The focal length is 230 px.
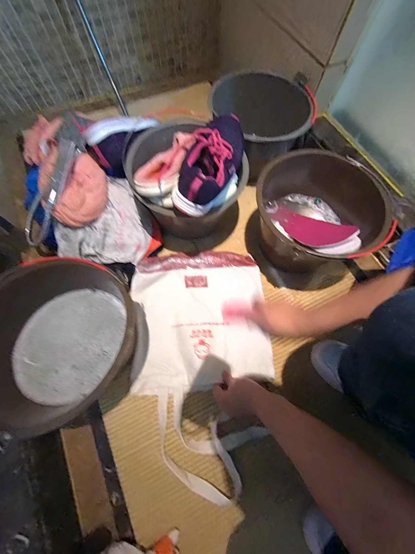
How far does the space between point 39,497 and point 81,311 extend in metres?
0.316

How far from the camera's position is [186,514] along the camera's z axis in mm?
423

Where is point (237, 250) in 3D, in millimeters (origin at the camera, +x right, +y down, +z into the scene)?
(83, -71, 619)

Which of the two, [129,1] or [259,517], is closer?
[259,517]

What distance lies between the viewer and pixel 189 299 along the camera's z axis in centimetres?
57.5

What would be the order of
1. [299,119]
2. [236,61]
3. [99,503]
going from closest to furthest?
[99,503] < [299,119] < [236,61]

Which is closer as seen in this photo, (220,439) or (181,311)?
(220,439)

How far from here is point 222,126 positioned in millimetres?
500

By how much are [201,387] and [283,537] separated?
0.987 ft

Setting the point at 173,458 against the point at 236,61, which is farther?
the point at 236,61

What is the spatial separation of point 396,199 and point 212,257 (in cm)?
49.3

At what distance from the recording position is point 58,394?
414mm

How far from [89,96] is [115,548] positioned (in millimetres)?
1260

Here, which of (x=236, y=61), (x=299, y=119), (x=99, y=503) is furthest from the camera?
(x=236, y=61)

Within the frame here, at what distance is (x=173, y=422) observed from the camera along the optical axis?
0.480 meters

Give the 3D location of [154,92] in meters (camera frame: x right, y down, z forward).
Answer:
(-0.215, -0.745, 0.916)

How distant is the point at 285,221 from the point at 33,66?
0.936 m

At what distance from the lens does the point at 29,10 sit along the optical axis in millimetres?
632

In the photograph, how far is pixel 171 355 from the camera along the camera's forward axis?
52.1 cm

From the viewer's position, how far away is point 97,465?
467 millimetres

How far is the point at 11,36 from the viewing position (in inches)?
25.88

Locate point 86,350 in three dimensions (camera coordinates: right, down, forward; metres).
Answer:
(-0.237, 0.144, 0.446)

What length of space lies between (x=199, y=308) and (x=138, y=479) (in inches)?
14.09
